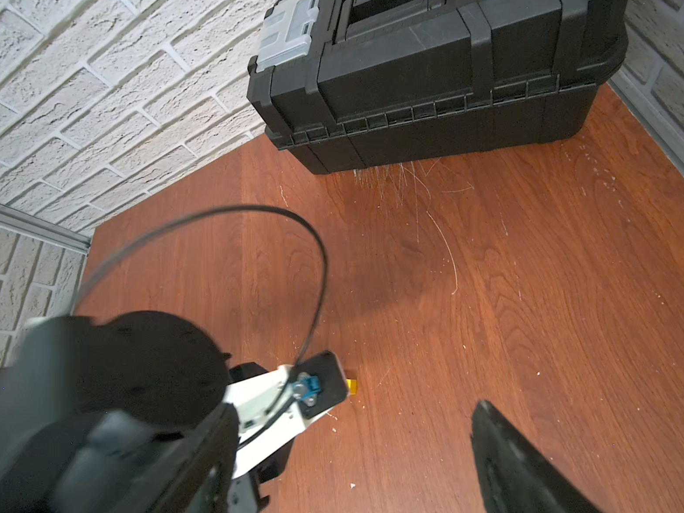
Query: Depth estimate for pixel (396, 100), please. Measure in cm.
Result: 33.1
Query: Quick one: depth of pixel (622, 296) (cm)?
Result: 28.0
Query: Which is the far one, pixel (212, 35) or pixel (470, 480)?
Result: pixel (212, 35)
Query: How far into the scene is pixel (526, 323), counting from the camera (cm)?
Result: 30.9
